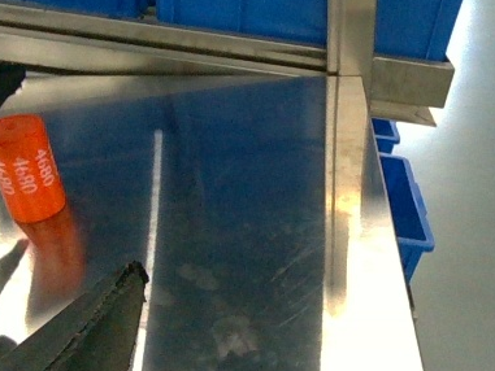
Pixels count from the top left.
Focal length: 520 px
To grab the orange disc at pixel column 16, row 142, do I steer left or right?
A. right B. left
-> B
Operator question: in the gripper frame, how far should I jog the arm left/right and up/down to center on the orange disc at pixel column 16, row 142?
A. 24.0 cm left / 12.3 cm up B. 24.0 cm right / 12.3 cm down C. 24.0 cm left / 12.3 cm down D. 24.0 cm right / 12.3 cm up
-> C
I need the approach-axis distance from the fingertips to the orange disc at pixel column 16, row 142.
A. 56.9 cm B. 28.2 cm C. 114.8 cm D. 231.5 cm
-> B
